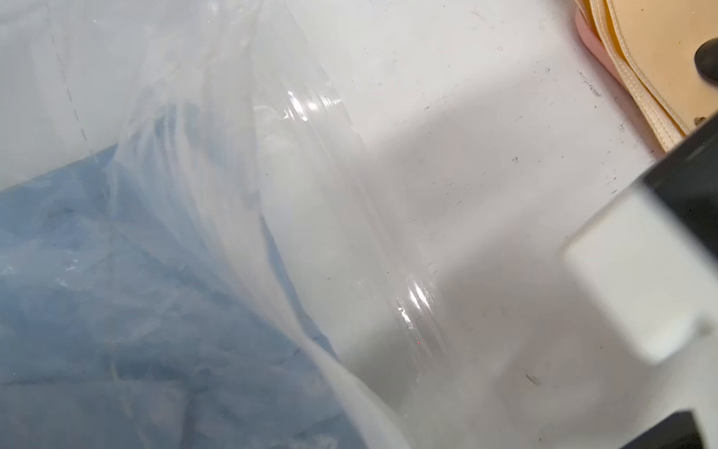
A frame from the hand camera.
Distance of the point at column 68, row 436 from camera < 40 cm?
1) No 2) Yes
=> 2
